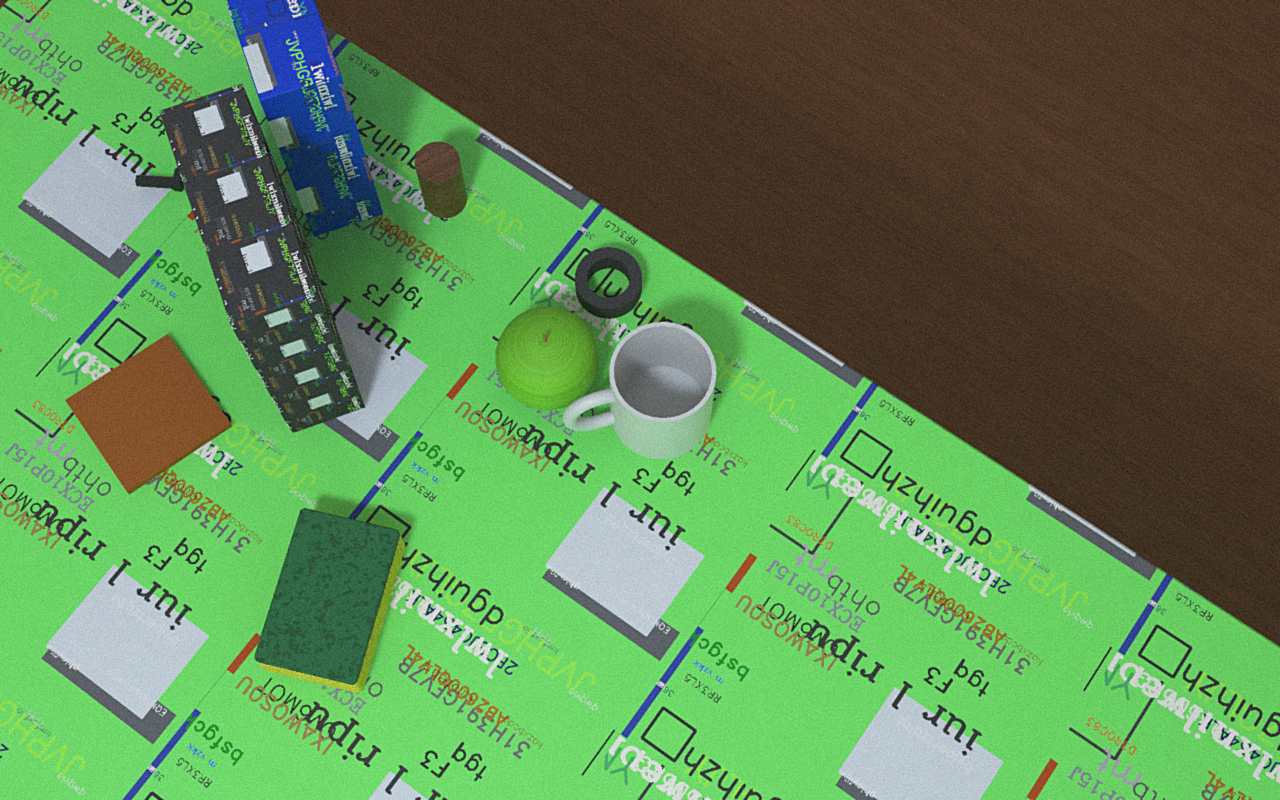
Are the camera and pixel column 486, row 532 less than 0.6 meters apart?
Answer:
Nope
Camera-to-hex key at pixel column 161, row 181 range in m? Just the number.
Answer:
1.34
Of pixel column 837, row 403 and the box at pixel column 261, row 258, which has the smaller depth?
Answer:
box at pixel column 261, row 258
